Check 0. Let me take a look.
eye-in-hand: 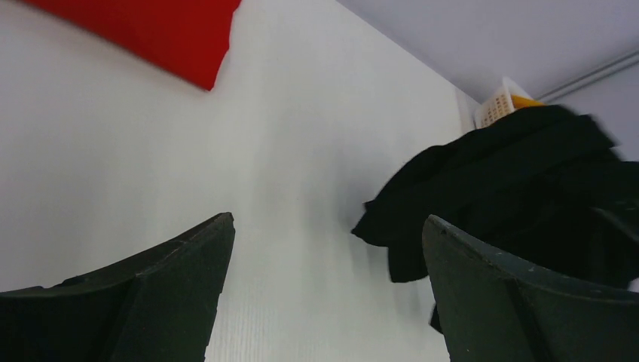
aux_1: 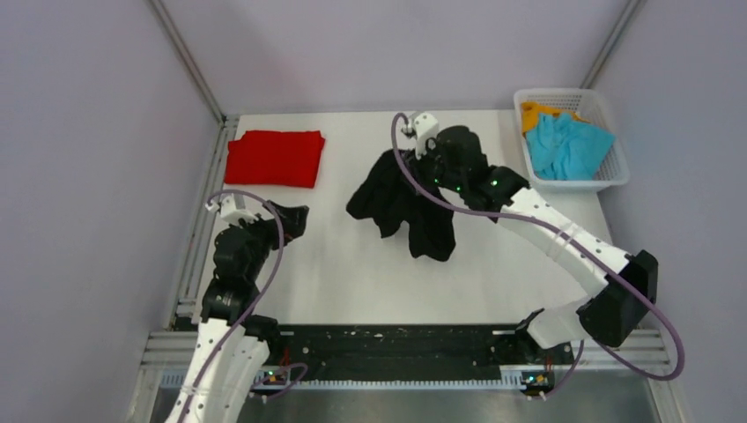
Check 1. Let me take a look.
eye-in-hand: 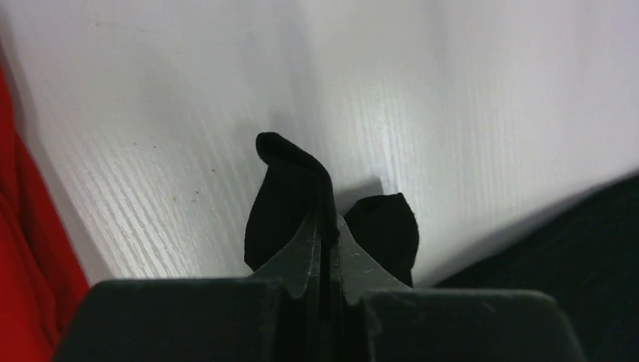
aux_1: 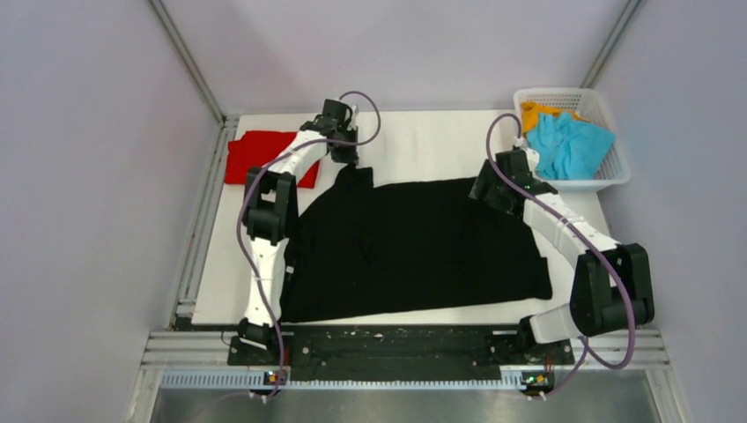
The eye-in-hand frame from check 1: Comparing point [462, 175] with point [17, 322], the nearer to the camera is point [17, 322].
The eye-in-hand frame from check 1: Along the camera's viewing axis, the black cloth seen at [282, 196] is 167mm out.
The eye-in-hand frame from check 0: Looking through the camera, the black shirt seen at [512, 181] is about 272mm away.
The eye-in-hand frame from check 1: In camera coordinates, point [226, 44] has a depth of 147mm.
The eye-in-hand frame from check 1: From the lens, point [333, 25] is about 155mm away.
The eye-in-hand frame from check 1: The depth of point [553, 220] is 219mm.
